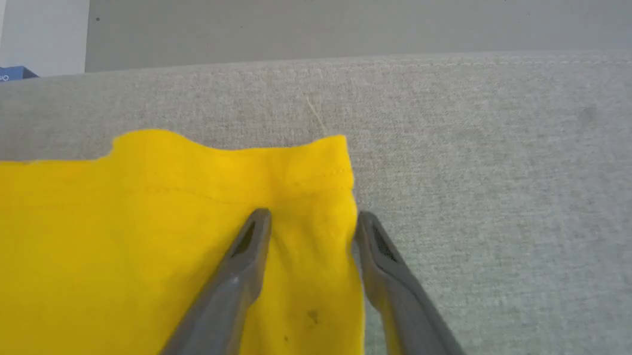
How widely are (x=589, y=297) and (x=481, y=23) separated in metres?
0.65

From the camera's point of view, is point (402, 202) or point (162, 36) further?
point (162, 36)

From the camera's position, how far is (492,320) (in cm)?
10.0

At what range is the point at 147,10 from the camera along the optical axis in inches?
21.37

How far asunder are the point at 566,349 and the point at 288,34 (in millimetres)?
591

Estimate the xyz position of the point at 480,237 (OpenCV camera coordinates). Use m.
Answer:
(0.058, 0.021, 0.106)

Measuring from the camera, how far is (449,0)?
23.68 inches

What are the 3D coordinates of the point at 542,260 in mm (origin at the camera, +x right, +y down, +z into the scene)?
(79, 29, 104)

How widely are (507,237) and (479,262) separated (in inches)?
0.55

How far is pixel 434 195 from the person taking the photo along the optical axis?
10.9 centimetres

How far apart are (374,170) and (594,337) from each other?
93 mm

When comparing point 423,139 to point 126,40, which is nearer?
point 423,139

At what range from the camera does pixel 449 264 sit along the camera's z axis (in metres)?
0.10

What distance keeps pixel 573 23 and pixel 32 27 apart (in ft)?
3.12

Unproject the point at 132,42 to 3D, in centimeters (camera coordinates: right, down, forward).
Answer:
(-35.0, -25.8, 54.9)

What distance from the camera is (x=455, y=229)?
0.347 ft

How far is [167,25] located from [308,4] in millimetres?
273

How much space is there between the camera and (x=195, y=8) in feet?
1.80

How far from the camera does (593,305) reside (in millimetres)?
100

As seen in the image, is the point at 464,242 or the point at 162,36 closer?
the point at 464,242

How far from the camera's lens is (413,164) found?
0.364 ft
